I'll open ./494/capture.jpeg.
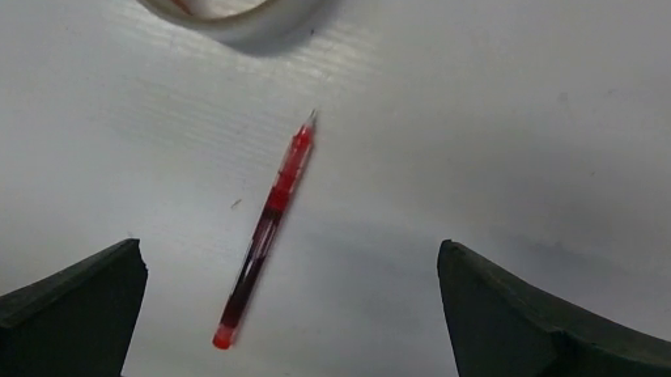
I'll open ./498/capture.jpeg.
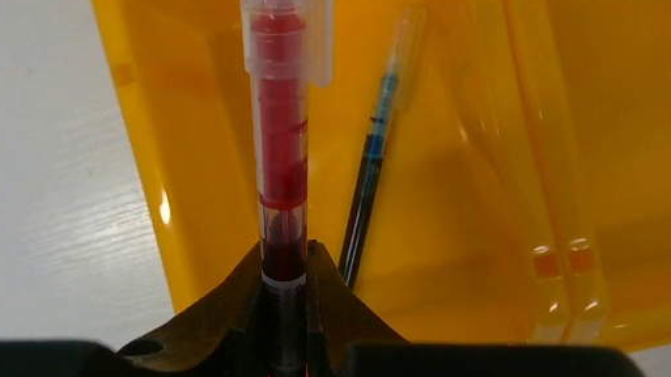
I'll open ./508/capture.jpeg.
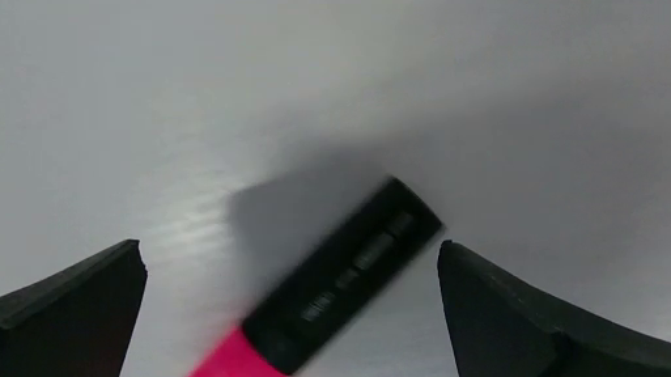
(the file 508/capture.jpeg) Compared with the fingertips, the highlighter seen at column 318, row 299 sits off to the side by 0.9 cm right.
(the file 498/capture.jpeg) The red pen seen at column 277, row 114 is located 7.1 cm from the end effector's fingertips.
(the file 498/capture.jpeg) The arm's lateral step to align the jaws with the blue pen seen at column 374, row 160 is 3.3 cm right.
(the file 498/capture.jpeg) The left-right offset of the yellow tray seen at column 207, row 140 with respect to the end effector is 3.4 cm left.
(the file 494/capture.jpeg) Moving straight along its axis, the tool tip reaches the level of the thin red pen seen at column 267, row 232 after 5.7 cm.
